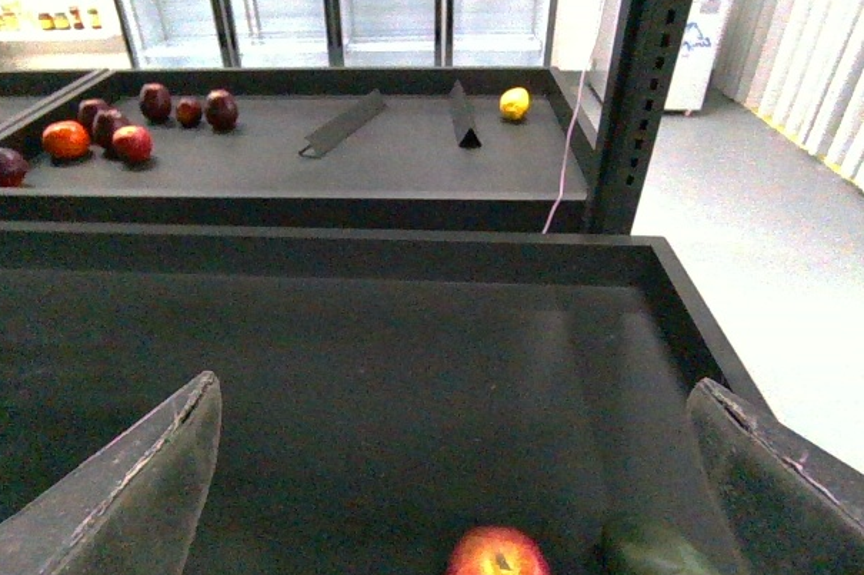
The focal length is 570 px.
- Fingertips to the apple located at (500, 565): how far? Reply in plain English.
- Close to 0.375 m.
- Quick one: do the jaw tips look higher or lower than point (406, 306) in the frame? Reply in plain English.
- The jaw tips are lower in the frame.
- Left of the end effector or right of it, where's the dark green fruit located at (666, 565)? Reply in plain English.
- Right, no doubt.
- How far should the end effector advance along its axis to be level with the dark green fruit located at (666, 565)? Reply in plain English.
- 0.183 m from the fingertips.
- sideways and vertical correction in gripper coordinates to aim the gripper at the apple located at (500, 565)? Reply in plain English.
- To center the apple located at (500, 565) on the tool axis, the gripper moves 0.060 m to the right and 0.326 m down.
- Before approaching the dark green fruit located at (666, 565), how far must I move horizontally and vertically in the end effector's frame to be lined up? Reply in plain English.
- The gripper should go 0.188 m to the right and 0.341 m down.
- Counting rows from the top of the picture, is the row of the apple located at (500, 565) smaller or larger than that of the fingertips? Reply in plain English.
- The row number is larger for the apple located at (500, 565).
